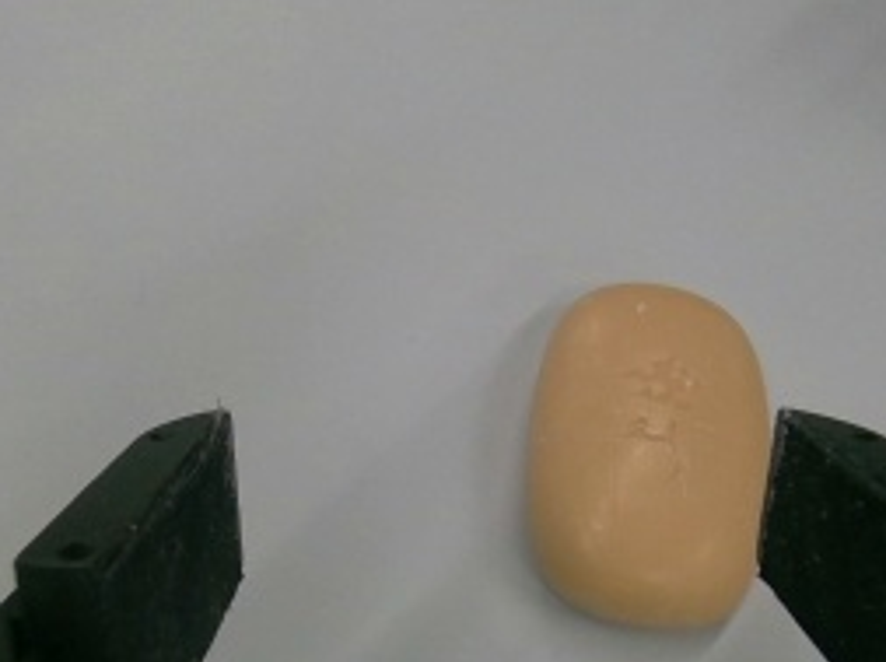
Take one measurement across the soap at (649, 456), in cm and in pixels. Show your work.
Real size ≈ 8.5 cm
Endpoints: (649, 285), (649, 628)
Size in pixels = 628 - 285 = 343 px
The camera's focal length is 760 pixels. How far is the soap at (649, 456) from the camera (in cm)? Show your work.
Distance = focal length × real size / size in pixels = 760 × 8.5 / 343 = 18.8 cm
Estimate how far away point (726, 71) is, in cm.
27.2
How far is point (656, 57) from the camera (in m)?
0.28
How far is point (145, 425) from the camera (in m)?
0.20
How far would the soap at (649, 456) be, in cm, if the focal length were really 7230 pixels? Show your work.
Distance = focal length × real size / size in pixels = 7230 × 8.5 / 343 = 179.2 cm
